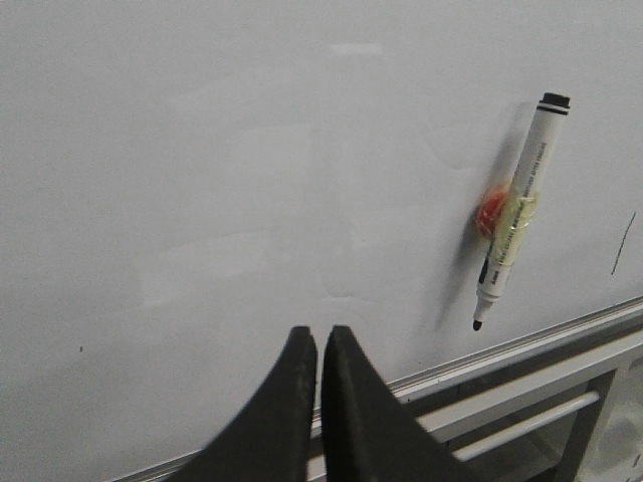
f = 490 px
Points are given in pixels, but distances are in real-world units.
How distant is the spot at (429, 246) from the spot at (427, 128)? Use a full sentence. The distance separating the spot at (427, 128) and the spot at (429, 246) is roughly 6.7 centimeters.
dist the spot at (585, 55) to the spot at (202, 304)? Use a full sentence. Going straight from the spot at (585, 55) to the spot at (202, 304) covers 23.8 centimeters.
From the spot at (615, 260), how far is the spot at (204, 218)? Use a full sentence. The real-world distance between the spot at (615, 260) and the spot at (204, 218) is approximately 30.5 centimeters.
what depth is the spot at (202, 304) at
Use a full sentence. From the viewpoint of this photo, the spot at (202, 304) is 22.4 centimeters away.
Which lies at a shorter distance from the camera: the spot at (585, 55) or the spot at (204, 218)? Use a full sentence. Between the spot at (585, 55) and the spot at (204, 218), the one more in the foreground is the spot at (204, 218).
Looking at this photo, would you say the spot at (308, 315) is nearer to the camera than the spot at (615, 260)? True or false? True.
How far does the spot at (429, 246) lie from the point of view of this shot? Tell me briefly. The spot at (429, 246) sits 27.2 centimeters from the camera.
